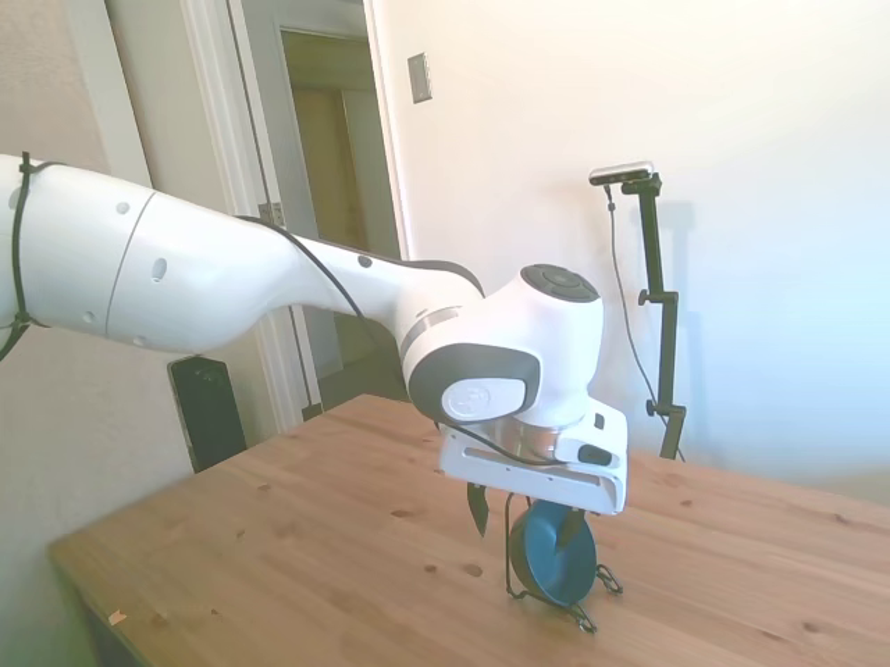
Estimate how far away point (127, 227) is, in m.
0.342
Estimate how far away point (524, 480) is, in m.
0.571
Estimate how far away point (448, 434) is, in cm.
57.0
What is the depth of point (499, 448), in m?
0.559
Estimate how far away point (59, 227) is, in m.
0.326
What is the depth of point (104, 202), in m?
0.342
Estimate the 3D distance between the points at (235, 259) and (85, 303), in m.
0.093
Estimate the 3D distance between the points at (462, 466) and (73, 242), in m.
0.405
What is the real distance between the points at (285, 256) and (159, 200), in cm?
10.0
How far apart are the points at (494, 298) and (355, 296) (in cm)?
13.7
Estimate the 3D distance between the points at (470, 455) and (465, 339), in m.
0.185
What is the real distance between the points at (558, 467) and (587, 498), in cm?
4.5
